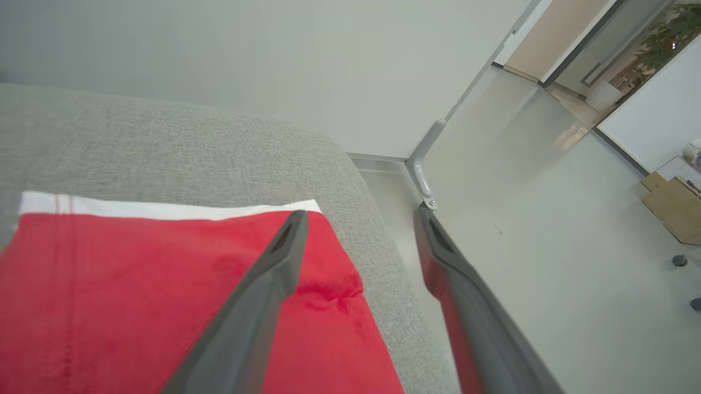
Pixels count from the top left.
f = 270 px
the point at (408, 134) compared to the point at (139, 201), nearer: The point at (139, 201).
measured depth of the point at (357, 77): 616 mm.
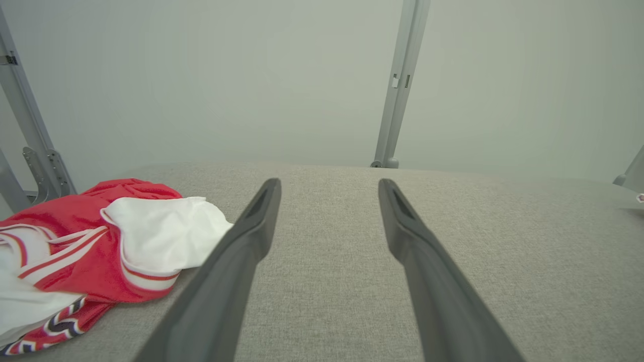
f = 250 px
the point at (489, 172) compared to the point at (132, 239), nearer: The point at (132, 239).
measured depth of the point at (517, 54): 668 mm.
